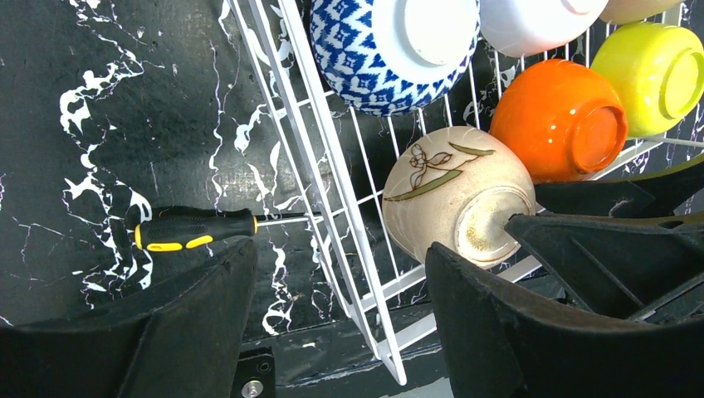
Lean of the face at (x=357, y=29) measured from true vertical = 46 degrees
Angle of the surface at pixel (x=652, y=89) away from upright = 64 degrees
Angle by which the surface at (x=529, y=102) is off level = 63 degrees
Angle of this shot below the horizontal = 60 degrees
